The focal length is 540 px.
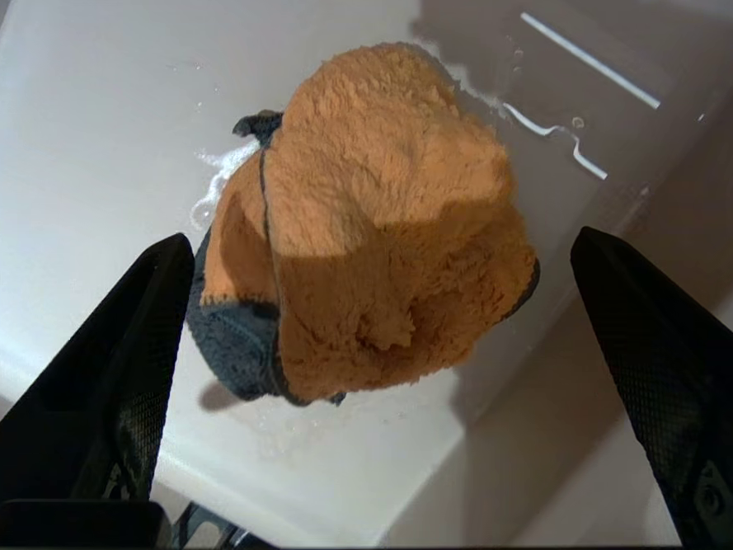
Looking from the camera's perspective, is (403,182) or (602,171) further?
(602,171)

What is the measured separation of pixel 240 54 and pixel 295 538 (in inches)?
7.27

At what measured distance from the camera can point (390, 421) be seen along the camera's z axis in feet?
0.69

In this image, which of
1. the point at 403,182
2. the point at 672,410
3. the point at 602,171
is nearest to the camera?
the point at 672,410

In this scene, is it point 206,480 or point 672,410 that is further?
point 206,480

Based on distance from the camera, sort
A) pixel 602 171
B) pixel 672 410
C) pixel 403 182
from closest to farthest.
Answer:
pixel 672 410
pixel 403 182
pixel 602 171

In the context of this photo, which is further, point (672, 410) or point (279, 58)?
point (279, 58)

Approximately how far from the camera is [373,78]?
13.7 centimetres

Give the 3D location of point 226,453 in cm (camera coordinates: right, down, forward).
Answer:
(-5.6, 7.2, 21.1)

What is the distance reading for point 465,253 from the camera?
0.15 metres

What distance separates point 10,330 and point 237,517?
0.11 meters

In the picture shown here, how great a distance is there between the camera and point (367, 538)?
0.720 ft

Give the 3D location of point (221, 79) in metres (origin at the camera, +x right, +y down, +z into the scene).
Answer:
(-0.049, -0.066, 0.177)

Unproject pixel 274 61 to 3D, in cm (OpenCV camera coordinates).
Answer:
(-3.0, -7.0, 17.5)

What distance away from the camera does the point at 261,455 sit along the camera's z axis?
212 mm

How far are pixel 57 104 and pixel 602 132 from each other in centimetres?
18.5

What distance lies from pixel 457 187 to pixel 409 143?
0.66 inches

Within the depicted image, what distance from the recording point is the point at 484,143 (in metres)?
0.14

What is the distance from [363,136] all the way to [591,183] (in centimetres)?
9.4

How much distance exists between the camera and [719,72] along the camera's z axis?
0.17 metres

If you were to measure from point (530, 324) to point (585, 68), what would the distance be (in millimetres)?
88

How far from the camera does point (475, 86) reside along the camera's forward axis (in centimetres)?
17.8

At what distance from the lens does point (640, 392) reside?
108 millimetres
